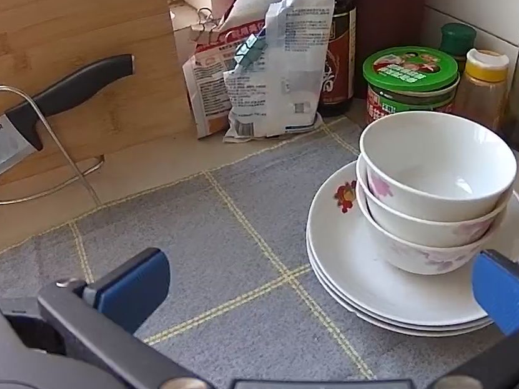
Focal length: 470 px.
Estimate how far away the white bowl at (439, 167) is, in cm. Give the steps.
Real size ≈ 10.4 cm
Edges: (365, 161), (516, 172)
Size in the image = √((516 − 365)² + (172 − 161)²) = 151 px
Depth = focal length × real size / size in the image = 470 × 10.4 / 151 = 32.4 cm
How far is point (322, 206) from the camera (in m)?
0.363
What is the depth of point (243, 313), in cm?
32.7
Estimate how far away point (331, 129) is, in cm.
52.1
